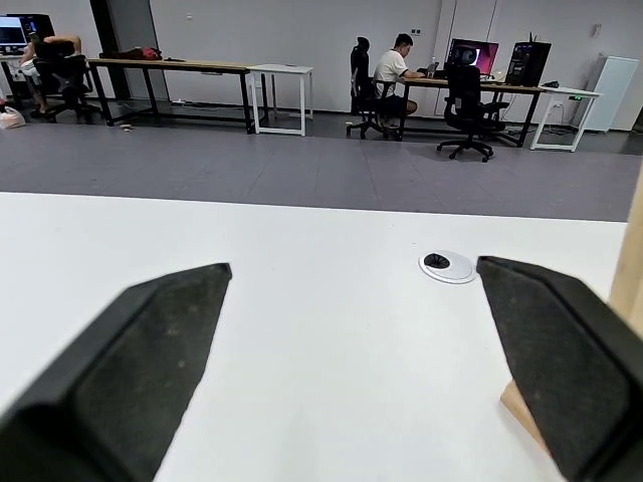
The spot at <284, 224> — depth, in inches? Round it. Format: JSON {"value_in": 15}
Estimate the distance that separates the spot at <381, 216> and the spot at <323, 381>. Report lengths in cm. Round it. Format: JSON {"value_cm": 28}
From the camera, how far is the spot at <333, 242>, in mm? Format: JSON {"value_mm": 364}
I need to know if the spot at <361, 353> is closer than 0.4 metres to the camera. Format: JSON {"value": true}
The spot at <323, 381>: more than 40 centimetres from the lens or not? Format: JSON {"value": false}
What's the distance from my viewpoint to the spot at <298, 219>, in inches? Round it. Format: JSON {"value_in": 16}
